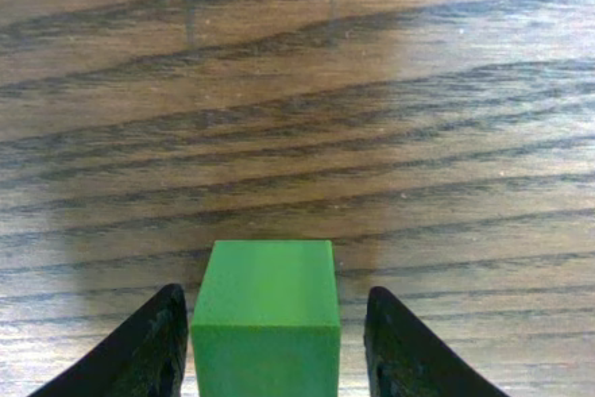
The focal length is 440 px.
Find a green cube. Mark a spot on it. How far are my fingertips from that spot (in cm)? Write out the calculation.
Where the fingertips would meet: at (279, 309), depth ≈ 9.9 cm
Green cube: at (267, 316), depth ≈ 7.4 cm
Ahead = object depth - fingertip depth = 7.4 - 9.9 = -2.5 cm
Right of the fingertips ≈ -0.2 cm
Down from the fingertips ≈ -0.6 cm
Distance = sqrt(ahead^2 + right^2 + down^2) = sqrt((-2.5)^2 + (-0.2)^2 + (-0.6)^2) = 2.6 cm
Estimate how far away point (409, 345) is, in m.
0.07
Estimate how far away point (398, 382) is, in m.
0.07
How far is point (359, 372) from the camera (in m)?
0.11
